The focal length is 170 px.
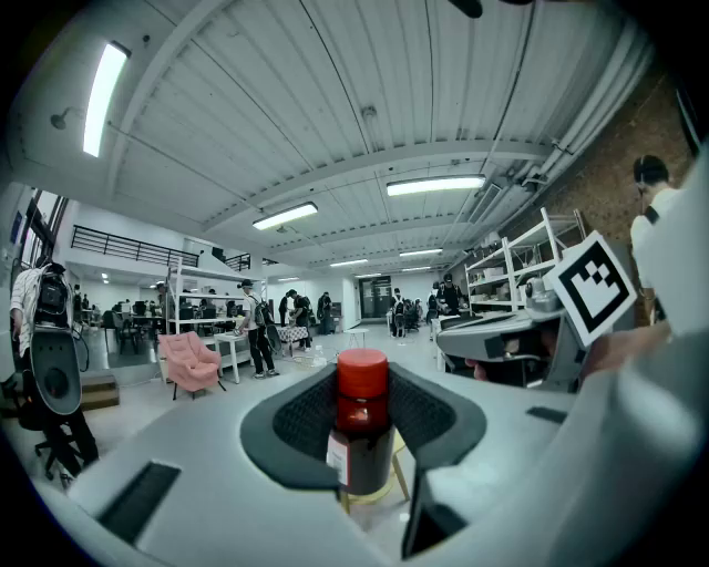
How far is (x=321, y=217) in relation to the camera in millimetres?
3164

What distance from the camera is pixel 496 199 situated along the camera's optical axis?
2.199 m

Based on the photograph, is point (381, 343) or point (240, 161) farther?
point (381, 343)

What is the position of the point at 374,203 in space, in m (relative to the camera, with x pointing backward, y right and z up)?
(-2.796, 0.320, 1.402)

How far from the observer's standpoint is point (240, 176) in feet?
5.822

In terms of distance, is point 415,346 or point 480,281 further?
point 415,346

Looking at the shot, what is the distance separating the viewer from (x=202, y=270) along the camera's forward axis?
2.301 metres

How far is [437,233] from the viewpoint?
4.144 metres

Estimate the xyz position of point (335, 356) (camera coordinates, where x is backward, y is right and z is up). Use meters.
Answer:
(-3.696, -0.507, -1.728)

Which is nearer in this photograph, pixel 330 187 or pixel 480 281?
pixel 330 187

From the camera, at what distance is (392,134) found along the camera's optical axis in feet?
4.718

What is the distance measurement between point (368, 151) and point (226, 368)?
4.358 meters

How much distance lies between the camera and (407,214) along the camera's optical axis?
3.214 m

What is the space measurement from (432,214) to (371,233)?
1.378 meters

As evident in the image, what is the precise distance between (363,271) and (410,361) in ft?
10.637

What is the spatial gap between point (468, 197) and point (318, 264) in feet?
14.736

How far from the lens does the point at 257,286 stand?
384.1 cm
